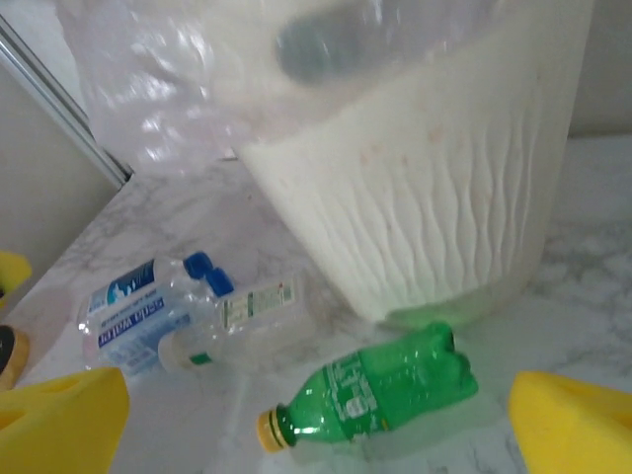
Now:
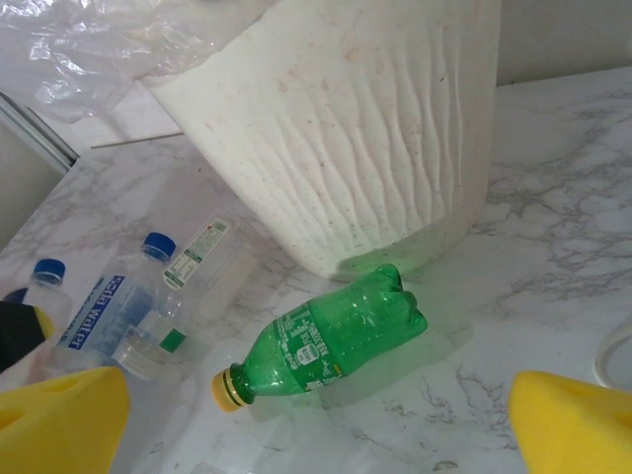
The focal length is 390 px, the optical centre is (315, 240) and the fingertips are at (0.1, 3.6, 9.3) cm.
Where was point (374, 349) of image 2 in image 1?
[423, 407]
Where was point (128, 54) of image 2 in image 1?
[229, 130]
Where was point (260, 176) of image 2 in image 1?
[325, 229]
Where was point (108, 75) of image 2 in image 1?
[206, 145]
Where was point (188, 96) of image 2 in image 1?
[270, 158]
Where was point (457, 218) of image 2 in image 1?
[513, 279]
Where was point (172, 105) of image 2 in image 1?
[252, 162]
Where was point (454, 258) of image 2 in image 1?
[506, 316]
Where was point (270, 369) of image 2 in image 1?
[317, 416]
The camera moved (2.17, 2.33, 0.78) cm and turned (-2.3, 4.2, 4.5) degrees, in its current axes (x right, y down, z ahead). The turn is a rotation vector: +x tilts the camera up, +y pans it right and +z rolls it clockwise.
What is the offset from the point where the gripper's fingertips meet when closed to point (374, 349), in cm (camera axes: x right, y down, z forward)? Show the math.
In image 1: (423, 407)
Lens distortion: small
Corrected for the turn = (423, 407) rotated by (2.3, -4.2, -4.5) degrees = (403, 378)
Parallax in x = 403 - 374 = 29 px
Pixels from centre = 403 - 315 = 88 px
Depth = (focal length * move right - pixels from centre * move ahead) / parallax = (390 * 2.17 - 88 * 0.78) / 29 = (846.3 - 68.64) / 29 = 777.66 / 29 = 26.8 cm
Right of the camera = (x - centre x) * depth / focal length = (374 - 315) * 26.8 / 390 = 4.1 cm
Down from the camera = (y - centre y) * depth / focal length = (349 - 240) * 26.8 / 390 = 7.5 cm
From the fingertips = (right, down, depth) - fingertips = (4.1, 7.5, 26.8) - (0.1, 3.6, 9.3) = (4.0, 3.9, 17.5) cm
Would the fingertips close on that exact spot? no
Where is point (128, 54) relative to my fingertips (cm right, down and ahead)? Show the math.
In image 1: (229, 130)
Lens distortion: small
Corrected for the turn = (229, 130) rotated by (2.3, -4.2, -4.5) degrees = (188, 119)
Parallax in y = 119 - 54 = 65 px
Pixels from centre = 119 - 240 = -121 px
Depth = (focal length * move down - pixels from centre * move ahead) / parallax = (390 * 2.33 - (-121) * 0.78) / 65 = (908.7 - (-94.38)) / 65 = 1003.08 / 65 = 15.4 cm
Right of the camera = (x - centre x) * depth / focal length = (128 - 315) * 15.4 / 390 = -7.4 cm
Down from the camera = (y - centre y) * depth / focal length = (54 - 240) * 15.4 / 390 = -7.3 cm
From the fingertips = (right, down, depth) - fingertips = (-7.4, -7.3, 15.4) - (0.1, 3.6, 9.3) = (-7.5, -10.9, 6.1) cm
Would the fingertips close on that exact spot? no
